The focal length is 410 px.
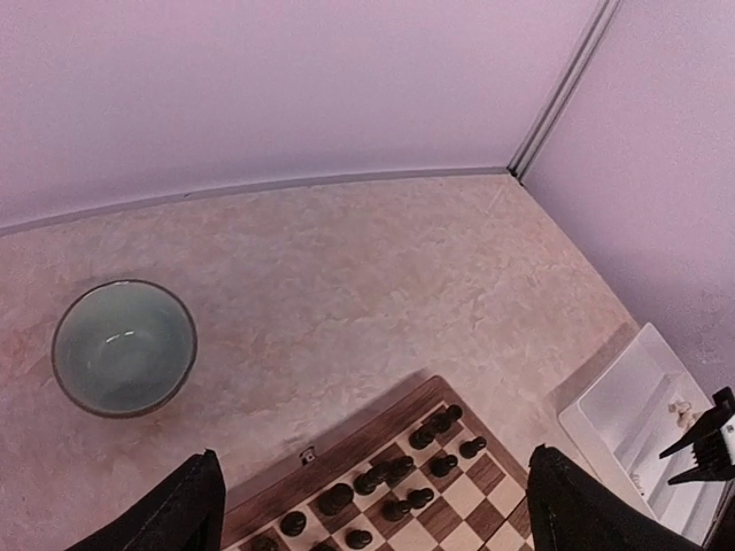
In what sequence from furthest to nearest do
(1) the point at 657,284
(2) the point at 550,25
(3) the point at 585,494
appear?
1. (1) the point at 657,284
2. (2) the point at 550,25
3. (3) the point at 585,494

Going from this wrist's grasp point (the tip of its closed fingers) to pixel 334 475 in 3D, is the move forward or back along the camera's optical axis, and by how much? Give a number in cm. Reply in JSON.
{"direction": "forward", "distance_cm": 19.1}

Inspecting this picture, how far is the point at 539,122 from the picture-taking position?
72.0cm

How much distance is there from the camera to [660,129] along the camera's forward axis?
0.531 m

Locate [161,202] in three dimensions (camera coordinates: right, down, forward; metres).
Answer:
(-0.266, -0.094, 0.470)

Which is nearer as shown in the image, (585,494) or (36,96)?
(585,494)

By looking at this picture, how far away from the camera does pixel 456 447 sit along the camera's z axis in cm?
32.8

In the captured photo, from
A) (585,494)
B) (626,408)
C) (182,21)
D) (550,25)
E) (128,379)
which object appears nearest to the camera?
(585,494)

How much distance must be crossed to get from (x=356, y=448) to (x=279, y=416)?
0.074m

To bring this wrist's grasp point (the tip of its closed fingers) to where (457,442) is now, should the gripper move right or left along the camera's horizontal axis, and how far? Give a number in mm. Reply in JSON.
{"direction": "right", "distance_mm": 77}

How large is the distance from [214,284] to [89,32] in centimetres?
29.7

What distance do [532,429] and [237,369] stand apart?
30.7 cm

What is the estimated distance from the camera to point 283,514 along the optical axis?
0.837 ft

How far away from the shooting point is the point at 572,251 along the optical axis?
25.23 inches

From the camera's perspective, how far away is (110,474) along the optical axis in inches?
9.80

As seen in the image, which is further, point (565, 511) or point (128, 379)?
point (128, 379)

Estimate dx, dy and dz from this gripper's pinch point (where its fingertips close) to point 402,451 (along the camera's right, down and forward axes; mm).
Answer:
(27, 95, 220)

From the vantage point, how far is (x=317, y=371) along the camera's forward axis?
0.370 meters

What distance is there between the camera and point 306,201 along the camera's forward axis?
52.1 centimetres

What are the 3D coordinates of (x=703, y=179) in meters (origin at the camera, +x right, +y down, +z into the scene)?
(0.540, -0.156, 0.486)

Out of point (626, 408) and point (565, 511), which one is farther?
point (626, 408)

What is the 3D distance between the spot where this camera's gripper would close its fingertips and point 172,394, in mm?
220

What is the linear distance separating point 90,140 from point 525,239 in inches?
24.70

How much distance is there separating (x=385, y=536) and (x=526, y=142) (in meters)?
0.750

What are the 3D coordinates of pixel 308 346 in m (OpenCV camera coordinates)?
(-0.058, 0.067, 0.384)

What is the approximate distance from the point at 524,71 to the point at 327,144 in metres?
0.367

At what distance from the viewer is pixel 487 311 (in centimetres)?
48.4
